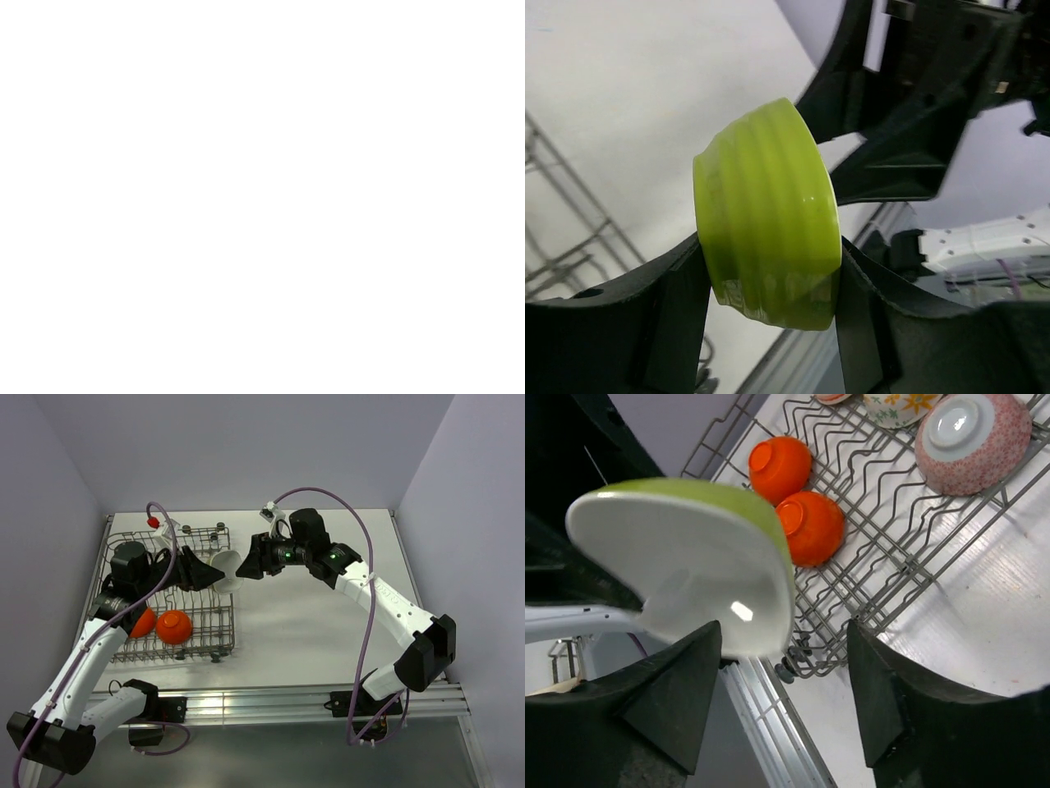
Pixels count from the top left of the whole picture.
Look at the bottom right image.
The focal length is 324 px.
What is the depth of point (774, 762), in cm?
47.0
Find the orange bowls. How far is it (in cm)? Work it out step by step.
Location: (812, 525)
Opposite edges: (802, 491), (826, 561)
Apparent span = √((826 − 802)² + (561 − 491)²) = 74 px
Actual span ≈ 10.1 cm
Distance from the camera = focal length × actual span / apparent span = 324 × 10.1 / 74 = 44.2 cm
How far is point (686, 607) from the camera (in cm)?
15.8
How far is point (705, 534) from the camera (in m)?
0.12
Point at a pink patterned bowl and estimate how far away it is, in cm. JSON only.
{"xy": [972, 431], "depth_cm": 30.9}
